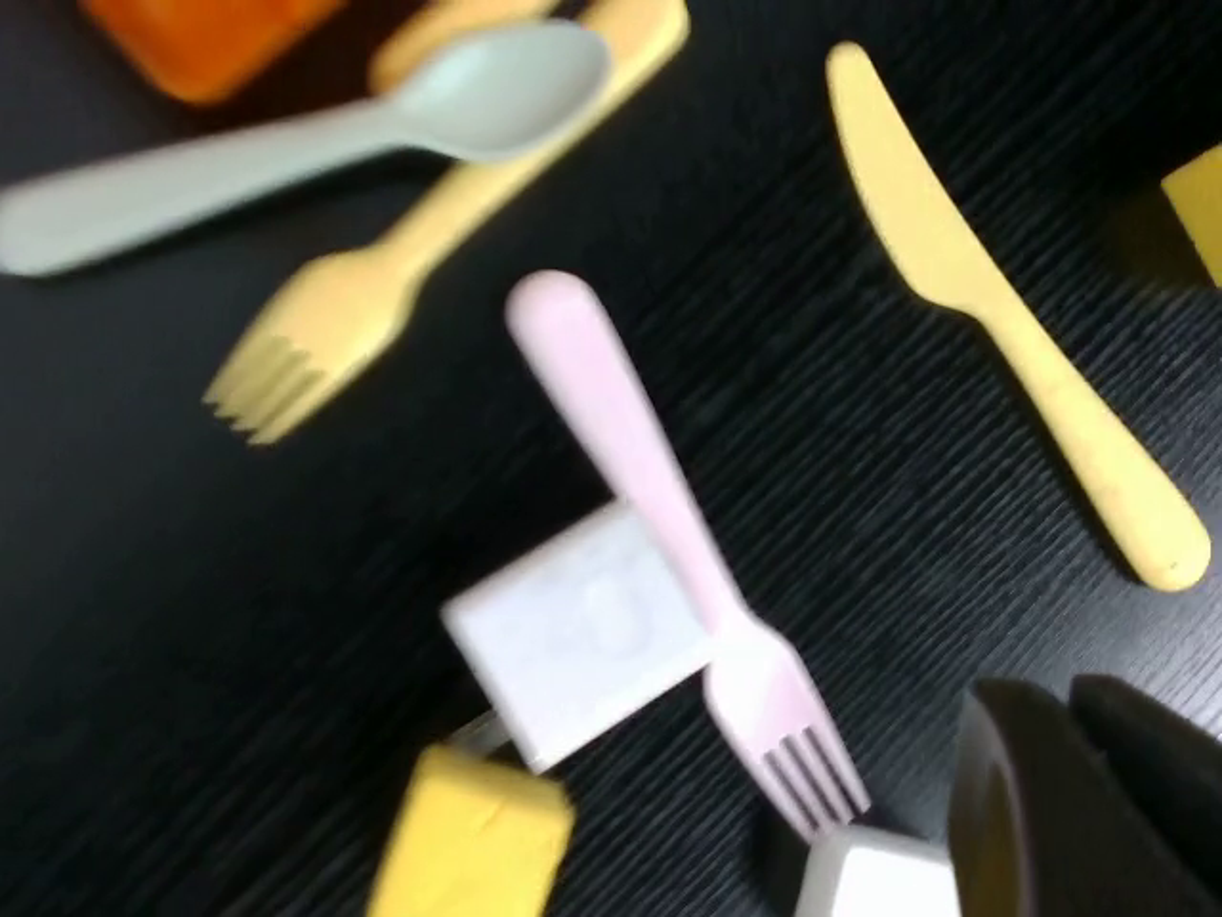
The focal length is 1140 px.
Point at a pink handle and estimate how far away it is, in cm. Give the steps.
Position in the image: (562, 329)
Opposite edges: (531, 277), (732, 618)
Size in pixels = sqrt((732 - 531)^2 + (618 - 277)^2) = 396 px
Actual size ≈ 10.3 cm
Distance = focal length * actual size / size in pixels = 1140 * 10.3 / 396 = 29.7 cm
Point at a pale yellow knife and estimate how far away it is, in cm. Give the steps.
Position in the image: (936, 249)
Opposite edges: (828, 88), (1186, 586)
Size in pixels = sqrt((1186 - 828)^2 + (586 - 88)^2) = 613 px
Actual size ≈ 16.3 cm
Distance = focal length * actual size / size in pixels = 1140 * 16.3 / 613 = 30.3 cm
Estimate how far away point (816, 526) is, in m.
0.301
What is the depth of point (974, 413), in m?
0.307
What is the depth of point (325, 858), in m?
0.284
